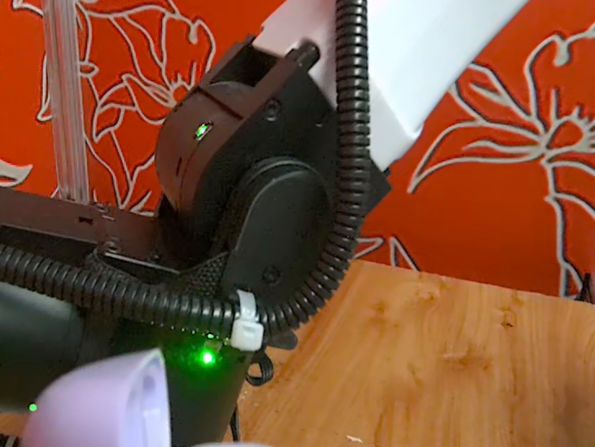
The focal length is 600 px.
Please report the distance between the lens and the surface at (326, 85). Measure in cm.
Somewhere near 20.0 cm.
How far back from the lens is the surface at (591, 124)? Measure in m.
About 0.690 m from the camera.
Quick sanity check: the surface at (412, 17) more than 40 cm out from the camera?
No
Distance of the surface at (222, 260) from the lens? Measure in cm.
Approximately 19.5 cm.
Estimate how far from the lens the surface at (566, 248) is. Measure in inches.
It's roughly 29.2 in from the lens.
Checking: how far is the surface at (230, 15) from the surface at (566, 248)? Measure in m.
About 0.491 m, straight-line.
